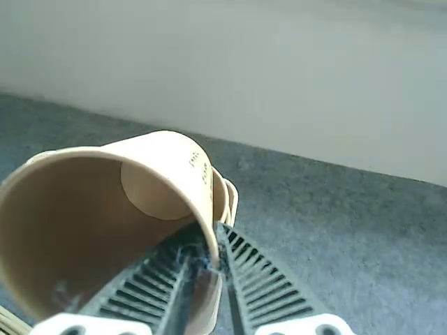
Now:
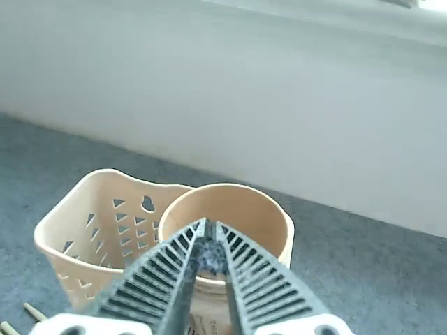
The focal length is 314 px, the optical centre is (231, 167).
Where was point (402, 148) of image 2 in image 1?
[357, 96]
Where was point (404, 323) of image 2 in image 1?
[354, 259]
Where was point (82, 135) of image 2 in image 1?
[34, 95]
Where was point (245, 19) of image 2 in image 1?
out of view
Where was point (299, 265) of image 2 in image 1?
[262, 214]
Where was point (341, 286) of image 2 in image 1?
[299, 230]
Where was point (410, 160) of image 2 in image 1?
[365, 108]
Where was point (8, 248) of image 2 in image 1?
out of view
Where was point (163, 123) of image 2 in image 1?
[116, 80]
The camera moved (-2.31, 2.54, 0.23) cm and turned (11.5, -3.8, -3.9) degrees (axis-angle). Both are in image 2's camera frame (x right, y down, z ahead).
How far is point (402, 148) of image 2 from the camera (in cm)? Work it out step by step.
Same point in image 1: (357, 96)
Lens distortion: small
Corrected for the turn = (357, 96) rotated by (-11.5, 3.8, 3.9) degrees = (381, 168)
Disparity in x = 381 - 402 = -21 px
Pixels from centre = 381 - 231 = 150 px
Depth = (focal length * move right - pixels from centre * move ahead) / disparity = (314 * (-2.31) - 150 * 0.23) / (-21) = (-725.34 - 34.5) / (-21) = -759.84 / (-21) = 36.2 cm
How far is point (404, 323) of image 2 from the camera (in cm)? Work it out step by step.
Same point in image 1: (354, 259)
Lens distortion: small
Corrected for the turn = (354, 259) rotated by (-11.5, 3.8, 3.9) degrees = (381, 347)
Disparity in y = 347 - 323 = 24 px
Pixels from centre = 347 - 167 = 180 px
Depth = (focal length * move down - pixels from centre * move ahead) / disparity = (314 * 2.54 - 180 * 0.23) / 24 = (797.56 - 41.4) / 24 = 756.16 / 24 = 31.5 cm
